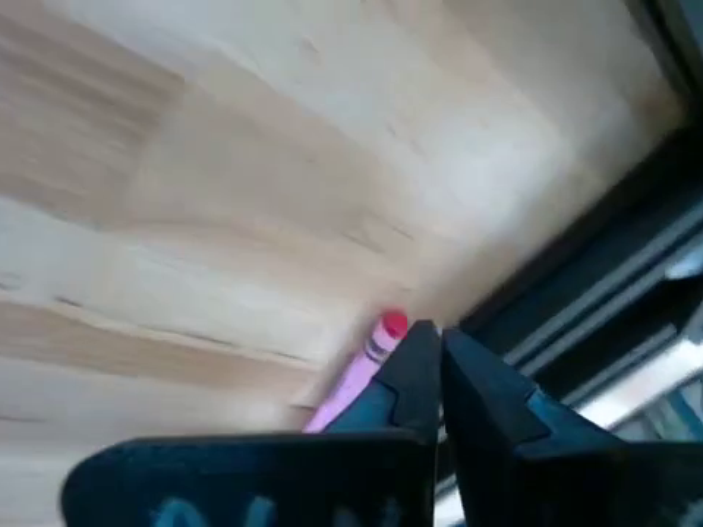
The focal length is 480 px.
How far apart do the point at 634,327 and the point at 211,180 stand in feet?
0.469

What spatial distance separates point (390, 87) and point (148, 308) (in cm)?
7.5

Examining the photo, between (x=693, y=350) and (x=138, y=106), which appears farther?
(x=693, y=350)

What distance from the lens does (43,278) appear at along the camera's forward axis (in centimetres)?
10.3

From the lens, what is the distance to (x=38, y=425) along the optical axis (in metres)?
0.138

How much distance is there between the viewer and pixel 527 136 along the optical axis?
0.104m

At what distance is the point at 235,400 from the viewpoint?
15.2 cm

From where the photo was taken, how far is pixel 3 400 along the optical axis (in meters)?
0.127

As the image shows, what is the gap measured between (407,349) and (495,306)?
6.1cm

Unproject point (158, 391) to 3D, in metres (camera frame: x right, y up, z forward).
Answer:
(-0.054, -0.036, 0.140)

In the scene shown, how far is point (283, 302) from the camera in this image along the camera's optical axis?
4.93 inches

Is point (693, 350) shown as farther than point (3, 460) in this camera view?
Yes

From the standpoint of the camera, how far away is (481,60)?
8.9cm

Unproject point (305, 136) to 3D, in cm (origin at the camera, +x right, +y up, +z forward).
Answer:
(-0.9, 2.4, 9.3)

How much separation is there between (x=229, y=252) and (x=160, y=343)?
0.035 meters

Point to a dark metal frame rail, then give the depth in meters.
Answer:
[630,278], 0.121 meters

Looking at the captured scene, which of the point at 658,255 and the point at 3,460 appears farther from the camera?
the point at 3,460

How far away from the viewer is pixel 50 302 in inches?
4.26
